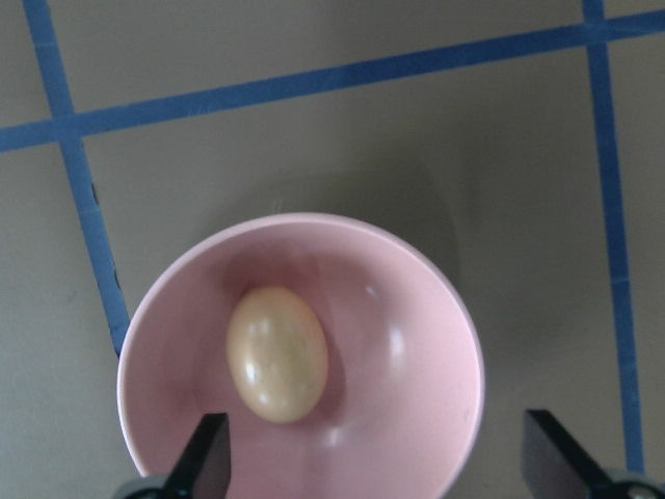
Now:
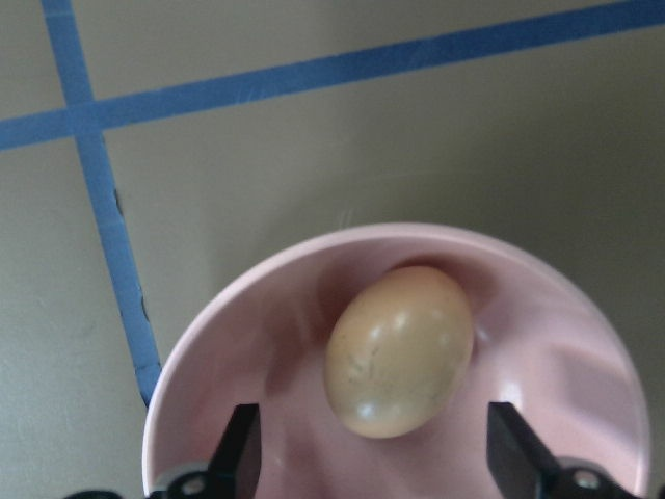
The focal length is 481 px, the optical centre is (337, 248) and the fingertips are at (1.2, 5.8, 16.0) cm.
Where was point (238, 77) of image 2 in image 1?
[190, 95]
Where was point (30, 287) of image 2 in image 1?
[22, 263]
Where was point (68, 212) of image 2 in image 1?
[54, 202]
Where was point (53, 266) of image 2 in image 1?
[42, 246]
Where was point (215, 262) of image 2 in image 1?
[173, 241]
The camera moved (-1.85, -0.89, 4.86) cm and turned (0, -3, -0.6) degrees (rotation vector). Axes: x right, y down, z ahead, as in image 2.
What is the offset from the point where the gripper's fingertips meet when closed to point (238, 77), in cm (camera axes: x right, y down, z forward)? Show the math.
In image 1: (190, 95)
Lens distortion: small
With the camera's turn undone = (190, 95) rotated by (0, 3, 0.6) degrees = (219, 96)
Shift in x = 219 - 238 = -19 px
Pixels from centre = 219 - 337 = -118 px
Depth = (focal length * move right - pixels from centre * move ahead) / shift = (481 * (-1.85) - (-118) * 4.86) / (-19) = (-889.85 - (-573.48)) / (-19) = -316.37 / (-19) = 16.7 cm
Right of the camera = (x - centre x) * depth / focal length = (238 - 337) * 16.7 / 481 = -3.4 cm
Down from the camera = (y - centre y) * depth / focal length = (77 - 248) * 16.7 / 481 = -5.9 cm
Offset = (right, down, depth) - fingertips = (-3.4, -5.9, 16.7) - (1.2, 5.8, 16.0) = (-4.6, -11.7, 0.7) cm
Would closing now pinch that exact spot? no
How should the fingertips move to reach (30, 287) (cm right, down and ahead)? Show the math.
In image 1: (22, 263)
Lens distortion: small
With the camera's turn undone = (22, 263) rotated by (0, 3, 0.6) degrees = (57, 259)
Shift in y = 259 - 287 = -28 px
Pixels from centre = 259 - 248 = 11 px
Depth = (focal length * move down - pixels from centre * move ahead) / shift = (481 * (-0.89) - 11 * 4.86) / (-28) = (-428.09 - 53.46) / (-28) = -481.55 / (-28) = 17.2 cm
Right of the camera = (x - centre x) * depth / focal length = (30 - 337) * 17.2 / 481 = -11.0 cm
Down from the camera = (y - centre y) * depth / focal length = (287 - 248) * 17.2 / 481 = 1.4 cm
Offset = (right, down, depth) - fingertips = (-11.0, 1.4, 17.2) - (1.2, 5.8, 16.0) = (-12.2, -4.4, 1.2) cm
Would closing now pinch that exact spot? no
